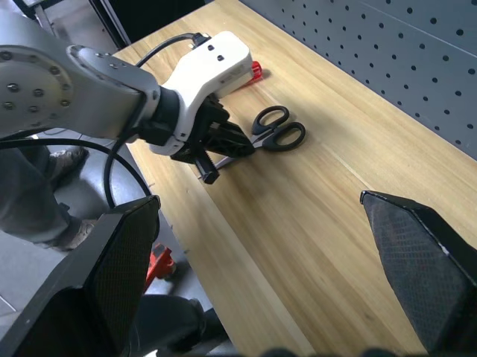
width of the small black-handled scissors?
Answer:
about 2.6 inches
